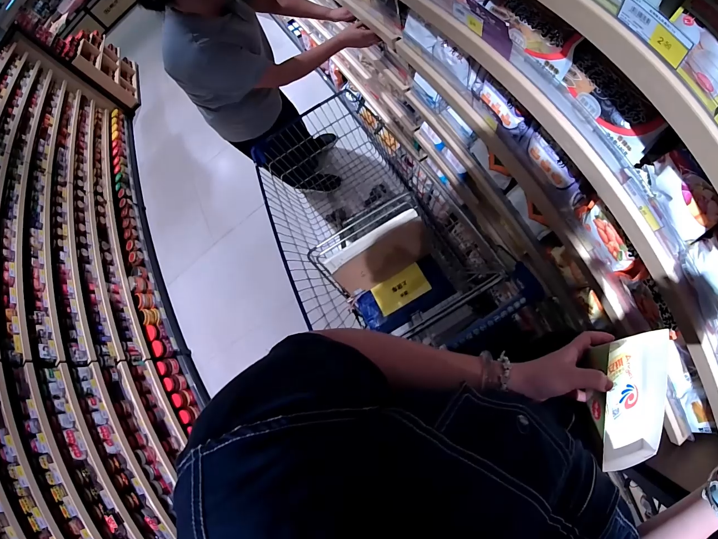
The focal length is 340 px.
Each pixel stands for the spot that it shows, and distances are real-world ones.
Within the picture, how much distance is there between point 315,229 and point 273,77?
0.62 m

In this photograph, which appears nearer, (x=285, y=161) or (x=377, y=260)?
(x=377, y=260)

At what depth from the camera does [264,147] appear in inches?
41.34

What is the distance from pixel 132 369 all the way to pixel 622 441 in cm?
186.7

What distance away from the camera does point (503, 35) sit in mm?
383

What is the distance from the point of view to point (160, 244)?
201.6cm

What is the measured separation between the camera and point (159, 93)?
241.2 cm

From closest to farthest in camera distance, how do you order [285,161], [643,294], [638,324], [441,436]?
[441,436], [643,294], [638,324], [285,161]

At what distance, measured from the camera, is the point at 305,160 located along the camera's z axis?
1207 mm

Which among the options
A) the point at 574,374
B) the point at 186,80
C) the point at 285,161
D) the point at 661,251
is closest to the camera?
the point at 574,374

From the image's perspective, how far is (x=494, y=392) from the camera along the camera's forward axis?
0.954ft

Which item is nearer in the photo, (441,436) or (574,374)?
(441,436)

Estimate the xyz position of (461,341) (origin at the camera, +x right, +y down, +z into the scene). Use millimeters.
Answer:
(188, 134, 606)

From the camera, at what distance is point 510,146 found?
610 mm

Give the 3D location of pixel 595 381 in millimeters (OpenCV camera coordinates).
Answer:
(215, 104, 248)

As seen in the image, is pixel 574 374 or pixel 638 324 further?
pixel 638 324

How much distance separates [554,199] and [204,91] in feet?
3.04

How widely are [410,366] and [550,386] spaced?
136 mm

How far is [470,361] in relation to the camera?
1.040 ft

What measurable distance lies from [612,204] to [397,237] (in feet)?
1.72

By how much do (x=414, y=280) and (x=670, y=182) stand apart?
71.1 centimetres

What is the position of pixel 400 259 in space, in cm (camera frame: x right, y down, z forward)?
(10.8, -2.7, 90.5)

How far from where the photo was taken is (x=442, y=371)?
0.31 metres
